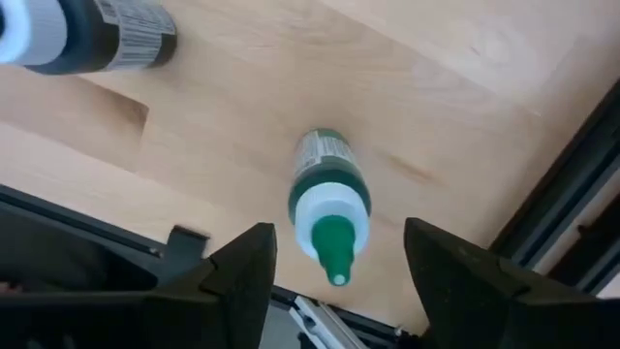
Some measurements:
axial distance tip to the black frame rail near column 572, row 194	7.9 cm
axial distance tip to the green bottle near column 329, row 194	0.5 cm
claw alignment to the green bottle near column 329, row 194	Left 0.4 cm, up 1.1 cm
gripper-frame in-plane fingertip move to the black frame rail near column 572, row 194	Right 15.0 cm, down 2.2 cm
